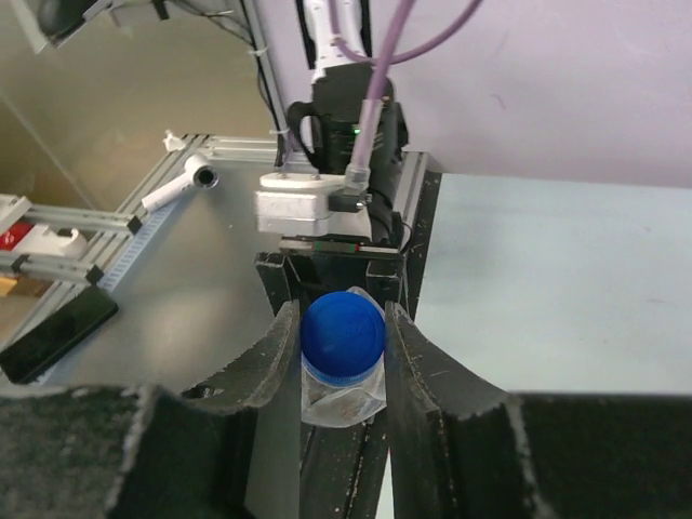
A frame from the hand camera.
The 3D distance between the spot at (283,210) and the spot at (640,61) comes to 0.672 metres.
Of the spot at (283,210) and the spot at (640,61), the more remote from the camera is the spot at (640,61).
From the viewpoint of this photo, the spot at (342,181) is 0.243 metres away.
